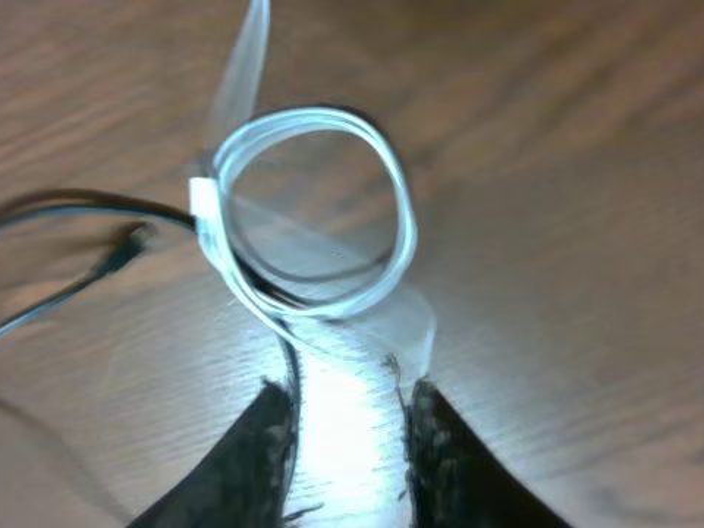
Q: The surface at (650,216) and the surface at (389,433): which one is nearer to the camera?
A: The surface at (650,216)
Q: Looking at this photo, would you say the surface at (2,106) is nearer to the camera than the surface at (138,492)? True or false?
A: True
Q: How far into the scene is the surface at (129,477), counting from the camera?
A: 10.4 in
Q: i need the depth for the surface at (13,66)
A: 8.0 in
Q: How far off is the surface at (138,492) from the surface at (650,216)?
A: 11.9 in
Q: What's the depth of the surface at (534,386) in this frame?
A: 9.5 in
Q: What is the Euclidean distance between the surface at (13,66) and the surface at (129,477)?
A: 8.6 in
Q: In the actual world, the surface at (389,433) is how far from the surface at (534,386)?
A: 3.1 in
